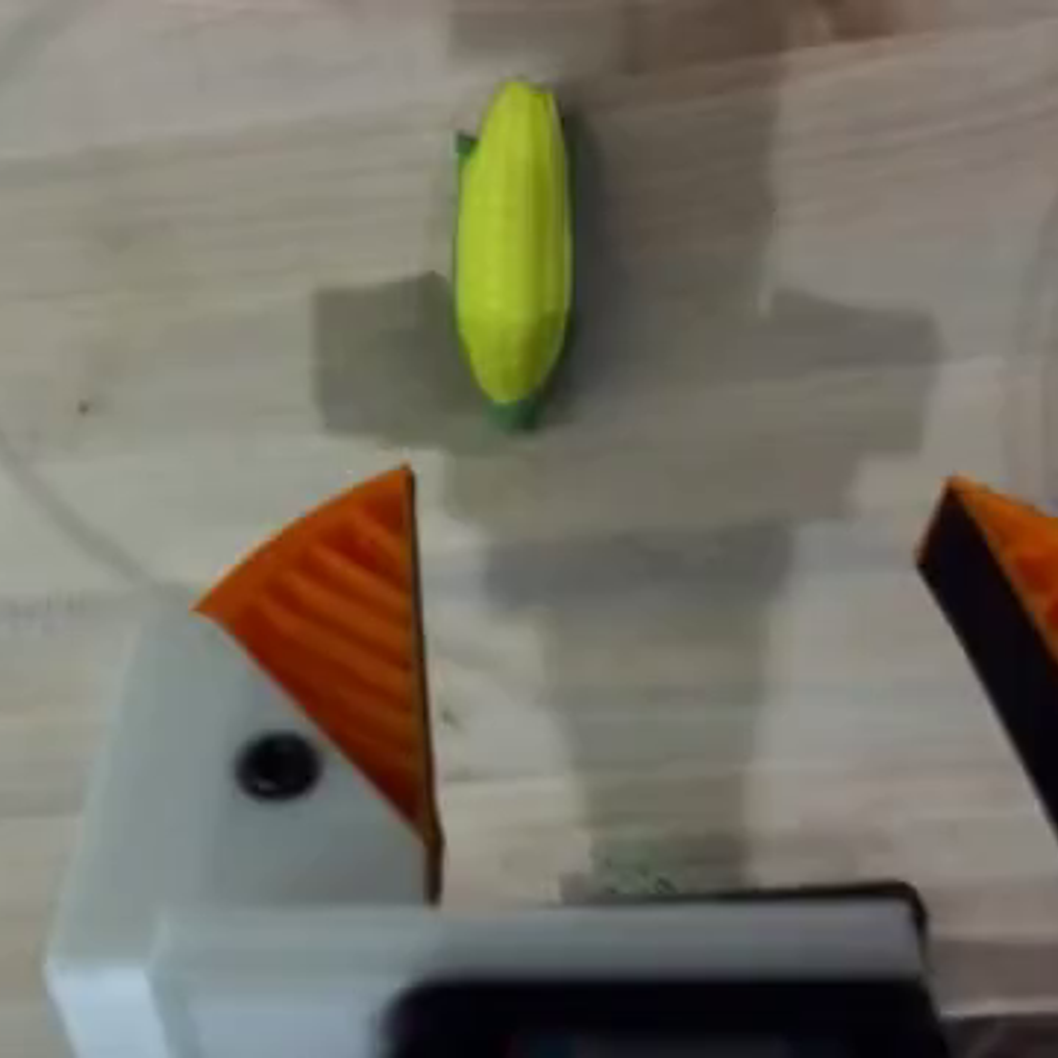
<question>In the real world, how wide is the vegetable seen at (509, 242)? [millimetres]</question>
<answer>34 millimetres</answer>
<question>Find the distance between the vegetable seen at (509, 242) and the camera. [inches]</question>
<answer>11.6 inches</answer>
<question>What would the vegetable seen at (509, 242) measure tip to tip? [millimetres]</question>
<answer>100 millimetres</answer>
